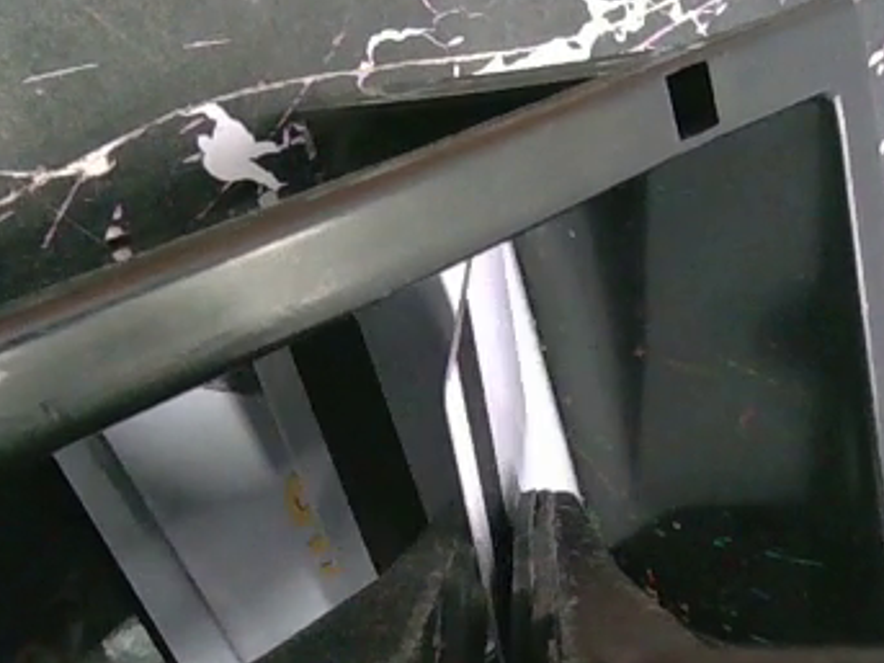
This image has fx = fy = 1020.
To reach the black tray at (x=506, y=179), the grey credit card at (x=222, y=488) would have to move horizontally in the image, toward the right.
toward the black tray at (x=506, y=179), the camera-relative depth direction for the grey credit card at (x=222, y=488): closer
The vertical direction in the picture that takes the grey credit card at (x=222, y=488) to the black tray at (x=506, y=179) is up.
